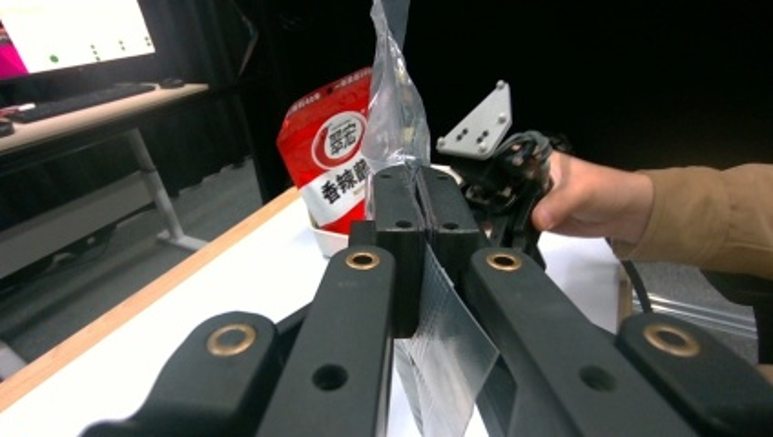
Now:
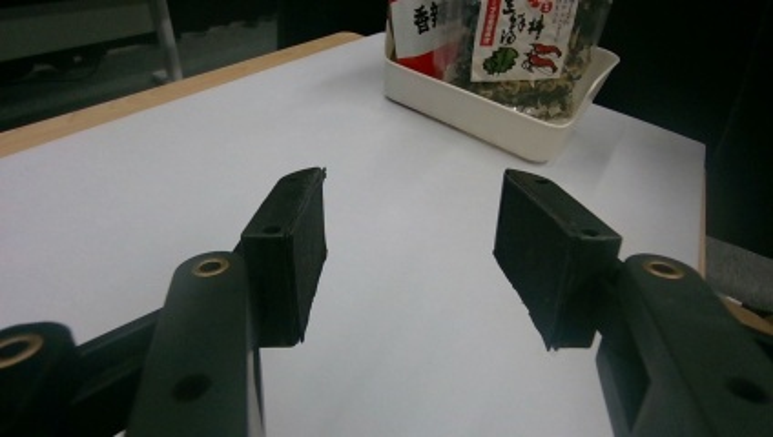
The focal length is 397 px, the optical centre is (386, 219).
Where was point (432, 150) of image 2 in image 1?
hidden
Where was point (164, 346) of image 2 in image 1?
on the gripper
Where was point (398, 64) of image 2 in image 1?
[322, 230]
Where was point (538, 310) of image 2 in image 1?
on the gripper
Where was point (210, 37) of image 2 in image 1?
[205, 187]
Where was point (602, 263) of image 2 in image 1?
on the gripper
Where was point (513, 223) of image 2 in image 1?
on the gripper
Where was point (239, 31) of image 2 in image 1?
[230, 175]
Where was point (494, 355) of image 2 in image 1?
out of view
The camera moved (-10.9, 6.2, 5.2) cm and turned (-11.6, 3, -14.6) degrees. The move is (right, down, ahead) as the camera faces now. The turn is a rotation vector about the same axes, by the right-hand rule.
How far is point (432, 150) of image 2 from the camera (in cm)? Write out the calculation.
In image 1: hidden, so can't triangulate
Depth by eye ~ 41.0 cm
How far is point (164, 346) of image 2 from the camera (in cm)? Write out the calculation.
In image 1: it moves with the camera, so can't triangulate
Depth by eye ~ 5.8 cm
